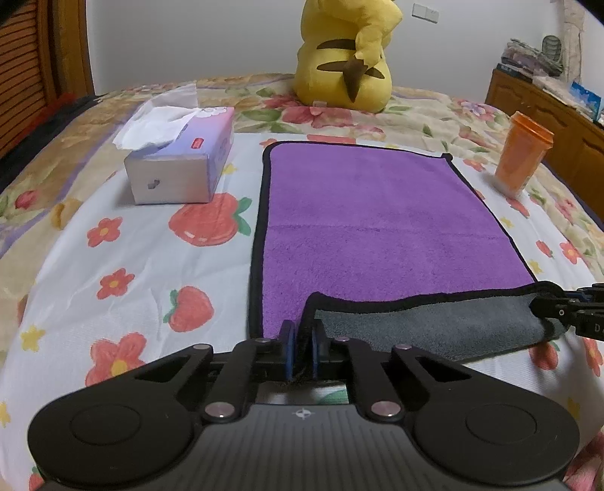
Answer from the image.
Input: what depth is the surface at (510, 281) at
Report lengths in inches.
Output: 9
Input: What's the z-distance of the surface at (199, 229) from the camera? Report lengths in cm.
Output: 24
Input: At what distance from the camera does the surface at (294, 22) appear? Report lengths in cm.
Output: 111
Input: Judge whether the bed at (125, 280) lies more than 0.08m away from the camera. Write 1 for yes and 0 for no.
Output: 1
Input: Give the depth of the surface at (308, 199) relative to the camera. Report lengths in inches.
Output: 11
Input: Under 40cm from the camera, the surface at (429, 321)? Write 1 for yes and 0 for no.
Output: 1
